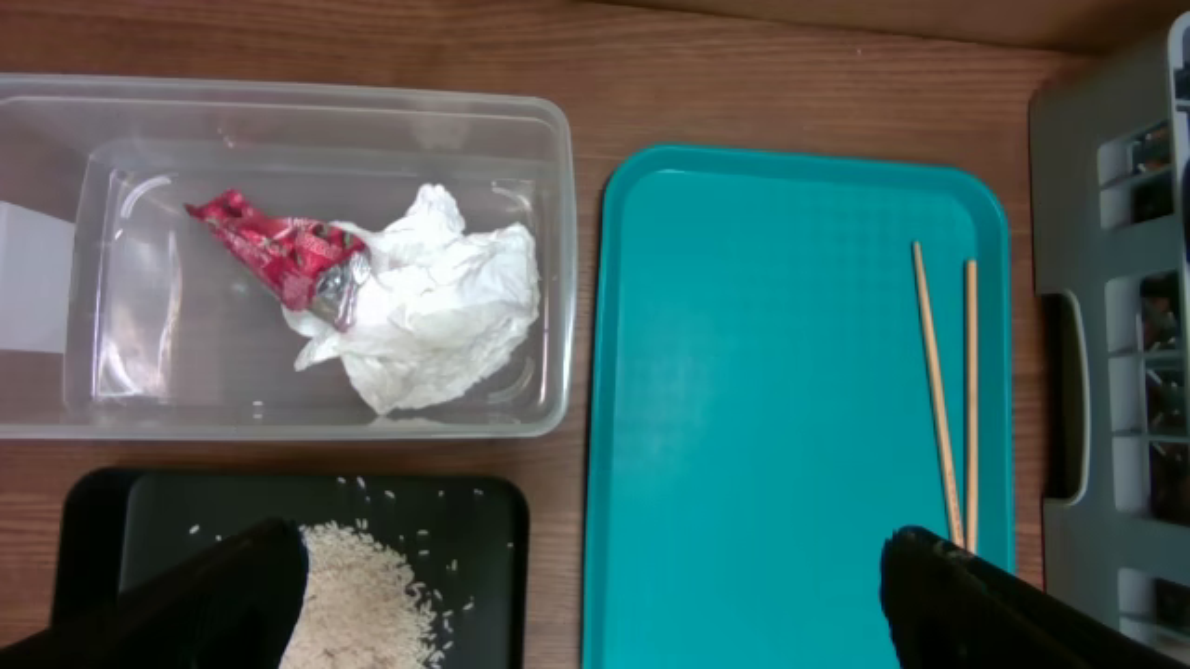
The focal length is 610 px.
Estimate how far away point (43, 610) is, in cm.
37.3
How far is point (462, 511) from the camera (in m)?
0.403
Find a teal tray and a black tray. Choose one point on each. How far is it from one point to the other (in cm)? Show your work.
Teal tray: at (766, 452), depth: about 42.7 cm
Black tray: at (134, 510), depth: about 38.5 cm
Gap across the image: about 41.9 cm
Depth gap = 42.7 - 38.5 = 4.2 cm
Total distance = sqrt(gap across the image^2 + depth gap^2) = sqrt(41.9^2 + 4.2^2) = 42.1 cm
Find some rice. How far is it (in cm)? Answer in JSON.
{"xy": [365, 623], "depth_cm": 38.6}
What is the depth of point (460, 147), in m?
0.393
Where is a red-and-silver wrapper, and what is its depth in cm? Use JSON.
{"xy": [304, 257], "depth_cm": 35.7}
